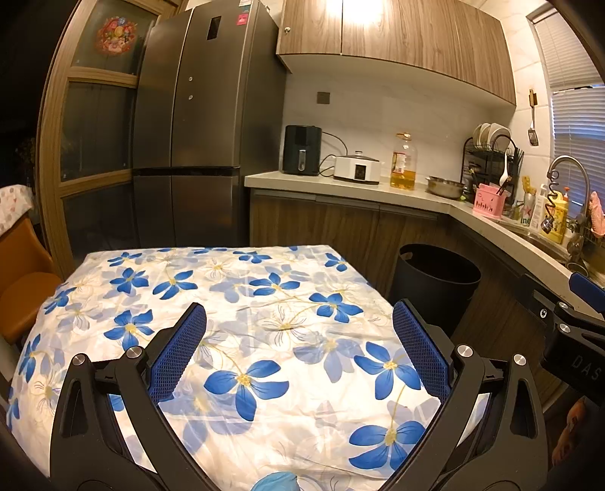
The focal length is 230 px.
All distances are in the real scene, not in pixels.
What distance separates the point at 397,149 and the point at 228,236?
104.9cm

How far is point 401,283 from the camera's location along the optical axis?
18.30 inches

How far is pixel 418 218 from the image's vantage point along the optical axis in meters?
0.955

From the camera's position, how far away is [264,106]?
109.3 centimetres

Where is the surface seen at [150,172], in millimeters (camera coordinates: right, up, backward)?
(-802, 366, -1007)

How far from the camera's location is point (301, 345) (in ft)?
1.024

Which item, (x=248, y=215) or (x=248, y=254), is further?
(x=248, y=215)

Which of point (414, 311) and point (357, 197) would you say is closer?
point (414, 311)

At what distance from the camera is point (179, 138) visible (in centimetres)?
90.3

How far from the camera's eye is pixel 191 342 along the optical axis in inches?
3.61

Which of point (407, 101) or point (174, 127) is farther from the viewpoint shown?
point (407, 101)

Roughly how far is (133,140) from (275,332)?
1.316 meters

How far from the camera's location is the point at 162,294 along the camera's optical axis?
372 mm

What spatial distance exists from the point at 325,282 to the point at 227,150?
71.1 centimetres

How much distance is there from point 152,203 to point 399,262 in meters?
1.200

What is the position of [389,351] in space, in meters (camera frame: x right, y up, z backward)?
(0.139, -0.171, -0.307)

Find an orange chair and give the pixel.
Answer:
(22, 286)

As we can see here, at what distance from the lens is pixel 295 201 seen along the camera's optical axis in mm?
1047
